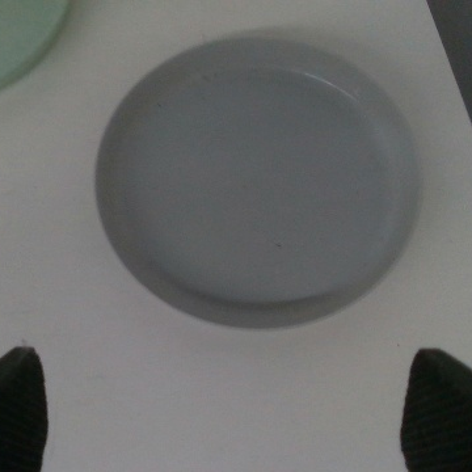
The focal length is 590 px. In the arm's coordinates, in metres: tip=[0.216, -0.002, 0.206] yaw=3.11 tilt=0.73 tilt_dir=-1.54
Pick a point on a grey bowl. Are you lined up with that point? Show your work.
Grey bowl: pixel (258, 165)
Going straight down, the gripper lands at: (221, 442)
Offset right in the image: about 0.025 m
Offset up in the image: about 0.163 m
Image right, in the arm's axes = (cos(yaw), sin(yaw)) = (cos(3.11), sin(3.11)) = (-1.000, 0.032)
Image up, in the arm's axes = (-sin(yaw), cos(yaw)) = (-0.032, -1.000)
Move = offset right * image right + offset up * image up = 0.025 * (-1.000, 0.032) + 0.163 * (-0.032, -1.000) = (-0.030, -0.162) m
Target = tip + move = (0.216, -0.002) + (-0.030, -0.162) = (0.186, -0.164) m
Distance to move = sqrt((-0.030)^2 + (-0.162)^2) = 0.165 m
Lined up (within 0.02 m)? 0.165 >= 0.02, so no
